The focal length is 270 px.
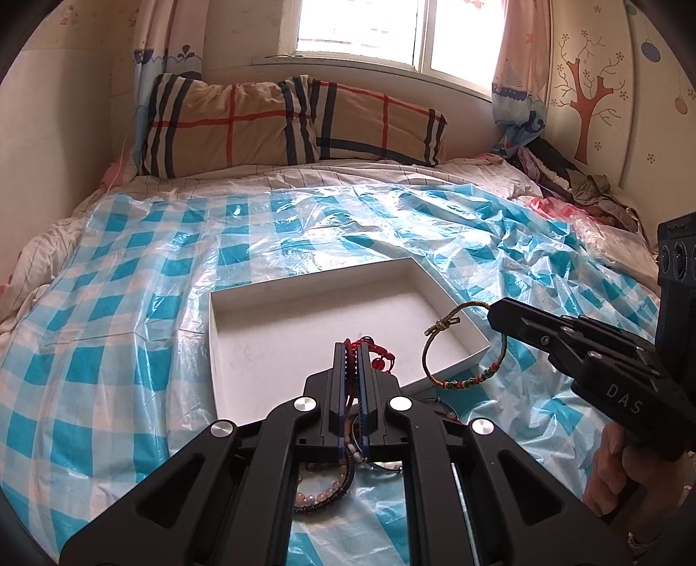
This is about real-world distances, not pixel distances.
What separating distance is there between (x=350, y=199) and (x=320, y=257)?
29.5cm

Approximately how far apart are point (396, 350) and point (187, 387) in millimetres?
238

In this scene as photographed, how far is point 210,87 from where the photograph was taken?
0.666 m

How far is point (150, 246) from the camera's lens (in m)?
0.425

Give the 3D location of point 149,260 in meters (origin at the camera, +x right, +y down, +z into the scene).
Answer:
(-0.352, -0.042, 0.385)

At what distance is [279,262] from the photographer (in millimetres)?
423

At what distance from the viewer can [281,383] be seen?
25.7cm

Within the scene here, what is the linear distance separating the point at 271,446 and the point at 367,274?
331 millimetres

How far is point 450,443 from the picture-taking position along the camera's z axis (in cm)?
6.5

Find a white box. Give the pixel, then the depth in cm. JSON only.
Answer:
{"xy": [270, 331], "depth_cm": 30.9}

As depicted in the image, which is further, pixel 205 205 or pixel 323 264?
pixel 205 205

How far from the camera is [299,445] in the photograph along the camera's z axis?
0.216 feet

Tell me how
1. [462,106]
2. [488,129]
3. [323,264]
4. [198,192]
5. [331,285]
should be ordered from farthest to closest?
[488,129] → [462,106] → [198,192] → [323,264] → [331,285]

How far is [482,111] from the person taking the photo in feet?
3.455

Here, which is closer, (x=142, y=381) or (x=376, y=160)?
(x=142, y=381)

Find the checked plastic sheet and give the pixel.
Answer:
[109,305]

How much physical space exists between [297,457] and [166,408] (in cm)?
22.5

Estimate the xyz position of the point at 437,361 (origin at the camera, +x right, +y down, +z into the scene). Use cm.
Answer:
(10.9, 9.2, 29.7)

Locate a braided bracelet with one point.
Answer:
(457, 348)

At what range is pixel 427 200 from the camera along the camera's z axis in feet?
2.232
